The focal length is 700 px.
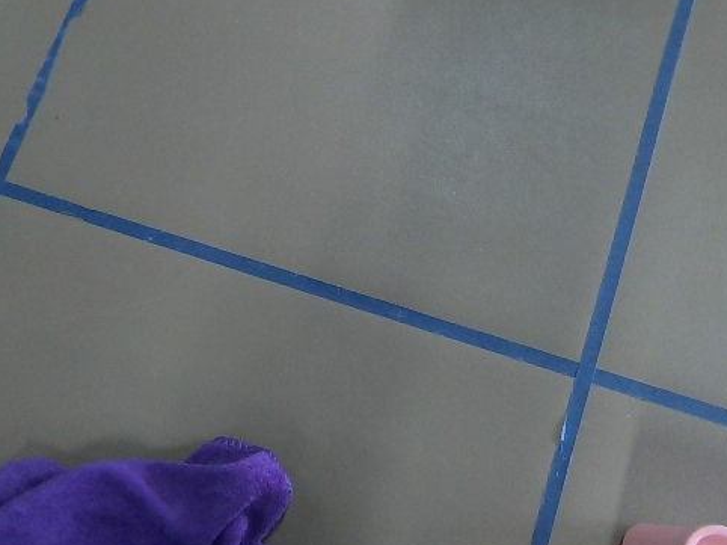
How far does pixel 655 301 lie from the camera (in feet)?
1.432

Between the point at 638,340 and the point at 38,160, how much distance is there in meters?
0.404

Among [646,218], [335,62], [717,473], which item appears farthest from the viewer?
[335,62]

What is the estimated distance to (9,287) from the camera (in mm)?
444

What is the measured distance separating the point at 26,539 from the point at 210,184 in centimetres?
23.4

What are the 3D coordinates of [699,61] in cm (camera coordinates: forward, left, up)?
(47.5, -22.6, 14.2)

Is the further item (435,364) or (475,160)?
(475,160)

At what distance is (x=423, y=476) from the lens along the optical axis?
1.357 ft

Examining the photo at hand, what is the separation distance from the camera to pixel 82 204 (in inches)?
17.97

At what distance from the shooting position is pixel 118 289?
0.443 meters

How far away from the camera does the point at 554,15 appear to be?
48.5 centimetres

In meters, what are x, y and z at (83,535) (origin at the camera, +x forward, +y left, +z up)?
(0.388, 0.158, -0.148)

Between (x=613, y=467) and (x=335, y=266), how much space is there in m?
0.208

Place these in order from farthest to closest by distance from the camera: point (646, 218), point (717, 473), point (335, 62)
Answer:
point (335, 62)
point (646, 218)
point (717, 473)

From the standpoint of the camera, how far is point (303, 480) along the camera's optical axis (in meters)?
0.416

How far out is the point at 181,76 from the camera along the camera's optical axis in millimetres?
477

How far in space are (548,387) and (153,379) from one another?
24.4 centimetres

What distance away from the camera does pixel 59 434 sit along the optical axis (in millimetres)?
424

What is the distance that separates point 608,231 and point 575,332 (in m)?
0.070

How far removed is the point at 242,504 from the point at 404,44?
31.6cm

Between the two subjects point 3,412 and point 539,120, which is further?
point 539,120

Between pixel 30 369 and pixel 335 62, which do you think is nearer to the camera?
pixel 30 369

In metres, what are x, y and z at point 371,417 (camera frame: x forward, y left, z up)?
(0.422, -0.005, -0.088)
